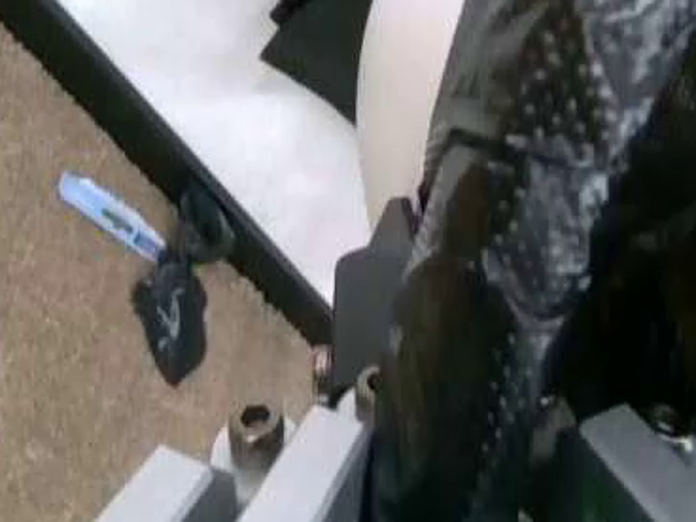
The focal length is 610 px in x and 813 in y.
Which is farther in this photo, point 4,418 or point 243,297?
point 243,297

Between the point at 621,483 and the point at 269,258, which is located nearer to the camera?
the point at 621,483

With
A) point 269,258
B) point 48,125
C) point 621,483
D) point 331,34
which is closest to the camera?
point 621,483

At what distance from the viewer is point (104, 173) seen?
1.807 feet

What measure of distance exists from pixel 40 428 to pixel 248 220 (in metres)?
0.234

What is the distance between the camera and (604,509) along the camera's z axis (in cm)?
8.2

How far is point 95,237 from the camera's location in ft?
1.740

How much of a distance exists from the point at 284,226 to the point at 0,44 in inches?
10.55

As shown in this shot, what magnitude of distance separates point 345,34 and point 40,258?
0.276 m

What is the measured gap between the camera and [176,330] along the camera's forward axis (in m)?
0.574

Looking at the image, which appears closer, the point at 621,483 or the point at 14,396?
the point at 621,483

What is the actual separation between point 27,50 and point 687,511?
559 mm

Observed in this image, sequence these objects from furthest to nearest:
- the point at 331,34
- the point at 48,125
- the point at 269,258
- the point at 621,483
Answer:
the point at 269,258
the point at 48,125
the point at 331,34
the point at 621,483

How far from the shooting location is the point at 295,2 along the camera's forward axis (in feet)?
1.345

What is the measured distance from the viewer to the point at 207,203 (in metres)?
0.588

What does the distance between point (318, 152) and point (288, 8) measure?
143 millimetres

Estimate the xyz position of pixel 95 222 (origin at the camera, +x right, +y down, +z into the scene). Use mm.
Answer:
(-217, -26, 533)

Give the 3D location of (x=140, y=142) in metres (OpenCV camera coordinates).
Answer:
(-0.188, -0.081, 0.560)

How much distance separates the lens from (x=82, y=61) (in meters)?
0.514

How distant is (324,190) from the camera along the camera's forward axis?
0.572 m

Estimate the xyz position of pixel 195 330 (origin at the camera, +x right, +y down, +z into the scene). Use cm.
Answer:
(-14.4, 4.9, 59.1)

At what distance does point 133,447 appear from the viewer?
20.44 inches

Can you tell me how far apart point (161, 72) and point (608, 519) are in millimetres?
498
